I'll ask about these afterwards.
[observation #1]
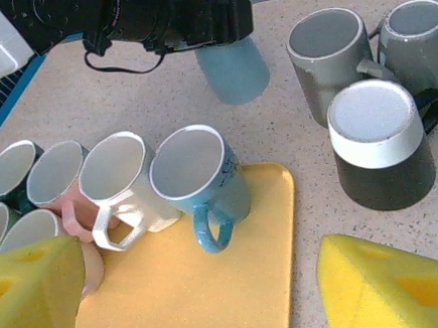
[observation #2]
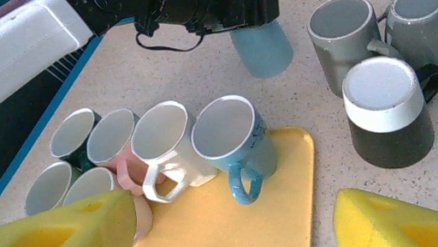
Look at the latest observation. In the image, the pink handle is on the left.
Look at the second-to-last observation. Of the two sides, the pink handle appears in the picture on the left.
